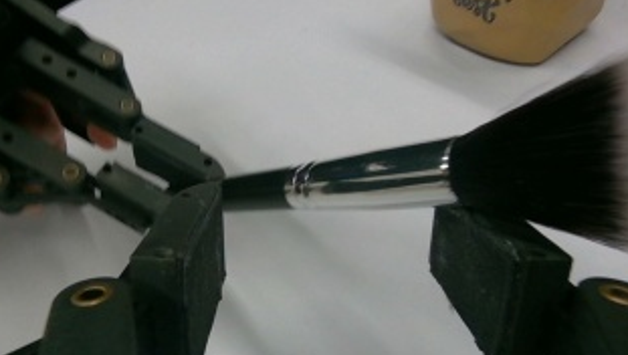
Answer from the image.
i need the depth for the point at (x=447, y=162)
7.5 cm
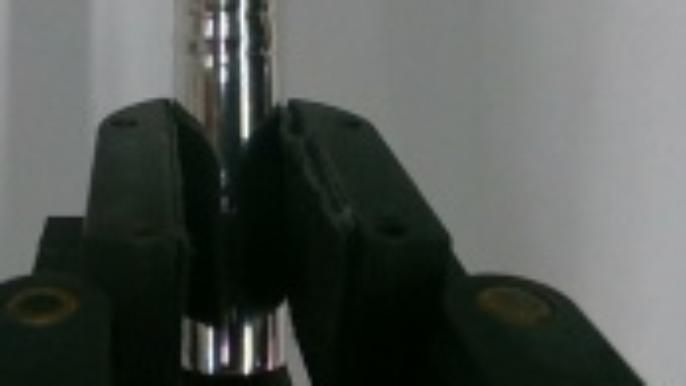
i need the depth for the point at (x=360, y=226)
7.5 cm
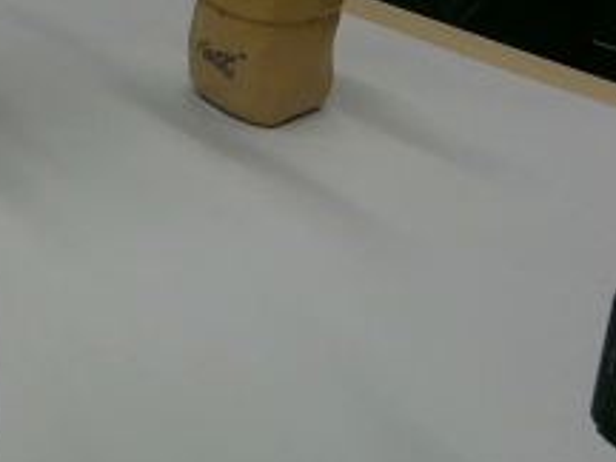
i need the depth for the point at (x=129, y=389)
19.7 cm
